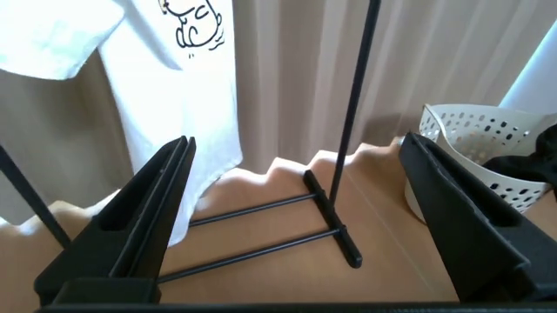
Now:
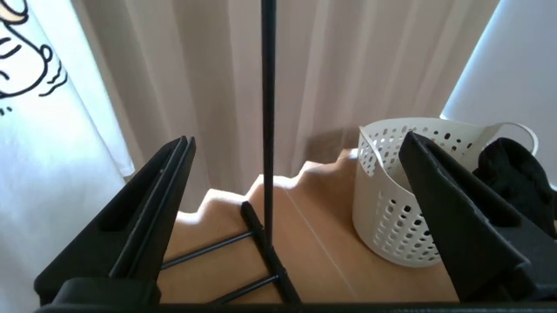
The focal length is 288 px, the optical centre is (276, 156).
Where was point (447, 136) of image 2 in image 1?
[504, 124]
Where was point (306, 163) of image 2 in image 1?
[362, 144]
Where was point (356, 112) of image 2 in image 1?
[414, 99]
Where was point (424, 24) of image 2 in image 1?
[490, 20]
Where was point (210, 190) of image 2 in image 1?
[276, 158]
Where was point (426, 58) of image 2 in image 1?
[487, 53]
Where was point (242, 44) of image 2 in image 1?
[331, 27]
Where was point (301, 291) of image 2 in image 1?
[358, 247]
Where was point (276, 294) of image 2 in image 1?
[336, 245]
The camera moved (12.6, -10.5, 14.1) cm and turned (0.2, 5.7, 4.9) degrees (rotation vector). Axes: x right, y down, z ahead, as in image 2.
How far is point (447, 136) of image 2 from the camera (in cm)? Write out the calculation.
Match in image 1: (504, 124)
Lens distortion: small
Without the rotation = (504, 124) rotated by (-0.2, -5.7, -4.9) degrees = (457, 110)
Shift in y = 110 - 136 = -26 px
Pixels from centre = 110 - 156 = -46 px
Depth = (focal length * move down - pixels from centre * move ahead) / shift = (288 * (-10.5) - (-46) * 14.1) / (-26) = (-3024 - (-648.6)) / (-26) = -2375.4 / (-26) = 91.4 cm
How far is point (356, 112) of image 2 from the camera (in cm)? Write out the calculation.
Match in image 1: (414, 99)
Lens distortion: small
Without the rotation = (414, 99) rotated by (-0.2, -5.7, -4.9) degrees = (375, 92)
Shift in y = 92 - 112 = -20 px
Pixels from centre = 92 - 156 = -64 px
Depth = (focal length * move down - pixels from centre * move ahead) / shift = (288 * (-10.5) - (-64) * 14.1) / (-20) = (-3024 - (-902.4)) / (-20) = -2121.6 / (-20) = 106.1 cm
